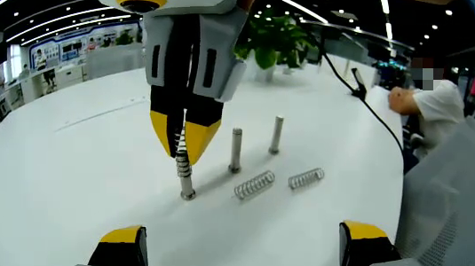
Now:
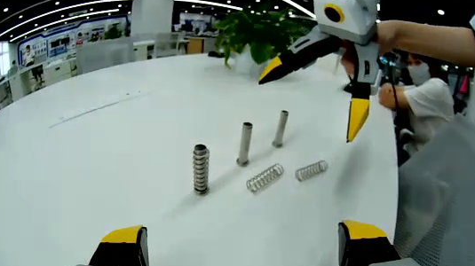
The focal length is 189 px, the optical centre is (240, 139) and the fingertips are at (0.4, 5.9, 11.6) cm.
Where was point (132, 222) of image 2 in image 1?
[129, 223]
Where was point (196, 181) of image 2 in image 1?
[183, 187]
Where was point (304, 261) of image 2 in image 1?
out of view
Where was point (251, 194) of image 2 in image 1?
[239, 201]
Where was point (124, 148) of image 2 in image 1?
[123, 153]
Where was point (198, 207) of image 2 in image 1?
[187, 212]
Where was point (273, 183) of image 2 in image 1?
[263, 190]
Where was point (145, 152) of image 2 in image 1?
[141, 158]
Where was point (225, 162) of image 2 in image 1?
[218, 168]
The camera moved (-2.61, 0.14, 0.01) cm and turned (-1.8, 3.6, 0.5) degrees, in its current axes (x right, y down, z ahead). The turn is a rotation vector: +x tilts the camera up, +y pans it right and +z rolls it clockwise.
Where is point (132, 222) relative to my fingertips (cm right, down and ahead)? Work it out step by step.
Same point in image 1: (129, 223)
Lens distortion: too large to triangulate
Estimated depth ≈ 15.2 cm
Right of the camera ≈ -10.7 cm
Down from the camera ≈ 8.3 cm
Offset = (right, down, depth) − fingertips = (-10.7, 8.3, 15.2) − (0.4, 5.9, 11.6) = (-11.1, 2.4, 3.6) cm
Is that point where the fingertips would close? no
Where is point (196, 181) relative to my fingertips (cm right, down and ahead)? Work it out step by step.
Same point in image 1: (183, 187)
Lens distortion: small
Without the rotation = (183, 187) rotated by (1.8, -3.6, -0.5) degrees = (171, 182)
Shift in x = 171 − 196 = -25 px
Pixels from centre = 171 − 240 = -69 px
Depth = (focal length × move right − pixels from centre × move ahead) ÷ shift = (189 × (-2.61) − (-69) × 0.01) ÷ (-25) = (-493.29 − (-0.69)) ÷ (-25) = -492.6 ÷ (-25) = 19.7 cm
Right of the camera ≈ -4.7 cm
Down from the camera ≈ 4.5 cm
Offset = (right, down, depth) − fingertips = (-4.7, 4.5, 19.7) − (0.4, 5.9, 11.6) = (-5.1, -1.4, 8.1) cm
Is that point where the fingertips would close? no
